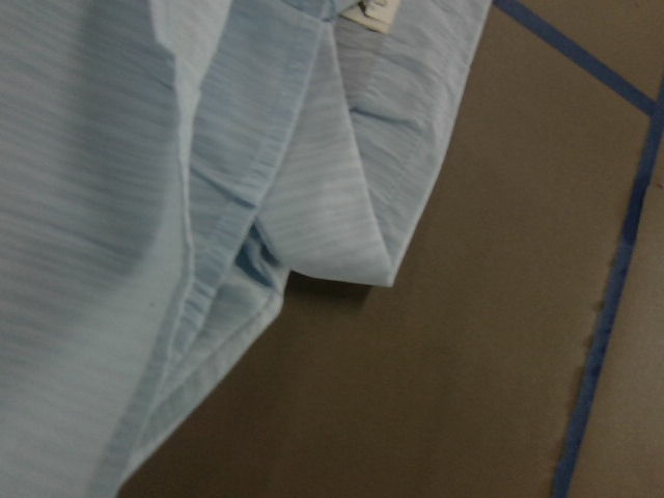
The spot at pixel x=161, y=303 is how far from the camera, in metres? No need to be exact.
I'd say 0.16 m.
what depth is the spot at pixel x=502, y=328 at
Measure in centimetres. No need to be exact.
20 cm or so.
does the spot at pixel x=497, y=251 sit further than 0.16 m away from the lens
Yes
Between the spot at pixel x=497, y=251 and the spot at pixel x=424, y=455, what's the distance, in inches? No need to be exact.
Roughly 3 in in a straight line.
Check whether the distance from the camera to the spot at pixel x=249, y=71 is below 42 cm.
Yes
